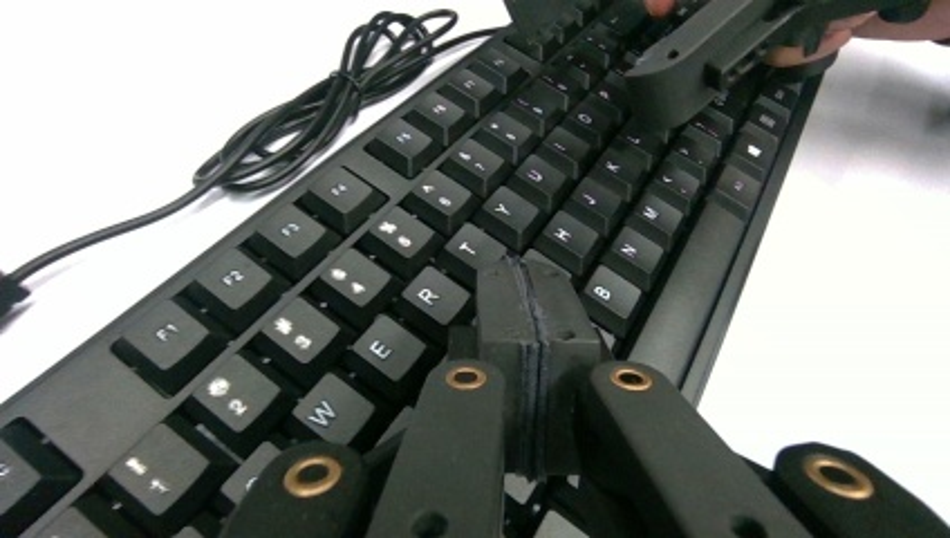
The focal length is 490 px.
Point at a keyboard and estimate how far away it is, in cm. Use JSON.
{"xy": [274, 353], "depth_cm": 11.4}
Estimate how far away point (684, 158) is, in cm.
17.7
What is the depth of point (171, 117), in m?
0.172
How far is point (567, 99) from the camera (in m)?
0.182
